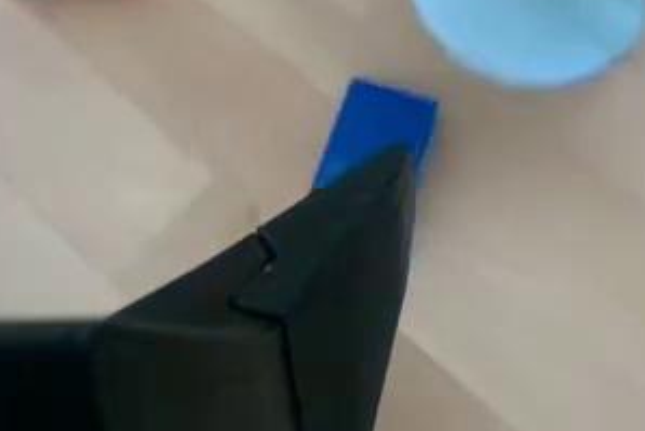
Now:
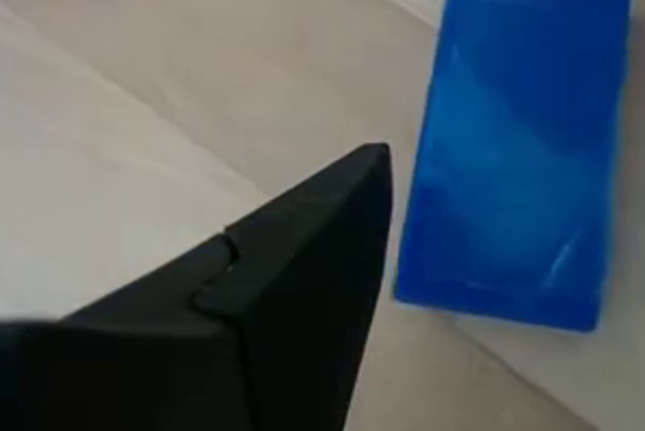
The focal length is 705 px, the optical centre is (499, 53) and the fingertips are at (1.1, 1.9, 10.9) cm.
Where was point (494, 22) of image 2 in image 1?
[371, 108]
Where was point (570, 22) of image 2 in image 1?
[407, 116]
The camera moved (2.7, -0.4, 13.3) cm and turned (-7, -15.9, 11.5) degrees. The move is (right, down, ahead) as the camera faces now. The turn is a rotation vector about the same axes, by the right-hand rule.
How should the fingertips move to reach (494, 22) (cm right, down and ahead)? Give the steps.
Match in image 1: (371, 108)
Lens distortion: small
Without the rotation = (371, 108) rotated by (7, 15.9, -11.5) degrees = (572, 26)
Disparity in x = 572 − 494 = 78 px
Pixels from centre = 572 − 499 = 73 px
Depth = (focal length × move right − pixels from centre × move ahead) ÷ disparity = (705 × 2.7 − 73 × 13.3) ÷ 78 = (1903.5 − 970.9) ÷ 78 = 932.6 ÷ 78 = 12.0 cm
Right of the camera = (x − centre x) × depth ÷ focal length = (494 − 499) × 12.0 ÷ 705 = -0.1 cm
Down from the camera = (y − centre y) × depth ÷ focal length = (22 − 53) × 12.0 ÷ 705 = -0.5 cm
Offset = (right, down, depth) − fingertips = (-0.1, -0.5, 12.0) − (1.1, 1.9, 10.9) = (-1.2, -2.4, 1.1) cm
Between the fingers? no
